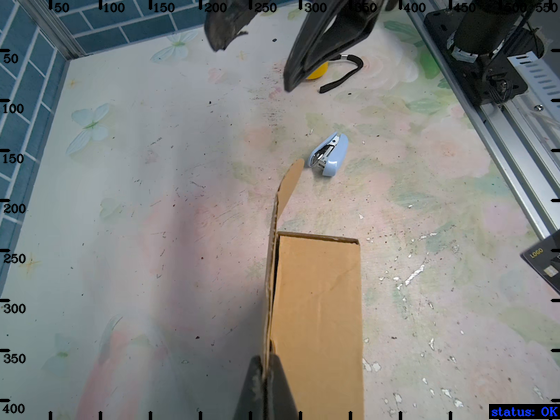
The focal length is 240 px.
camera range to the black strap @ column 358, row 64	42.9 cm
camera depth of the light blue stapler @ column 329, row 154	33.3 cm
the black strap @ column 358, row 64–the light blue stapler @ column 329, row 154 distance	19.7 cm
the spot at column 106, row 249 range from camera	32.4 cm
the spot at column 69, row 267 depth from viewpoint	31.6 cm
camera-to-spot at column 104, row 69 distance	49.9 cm
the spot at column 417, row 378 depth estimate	23.9 cm
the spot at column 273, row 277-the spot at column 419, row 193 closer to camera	the spot at column 273, row 277
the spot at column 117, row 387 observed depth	24.8 cm
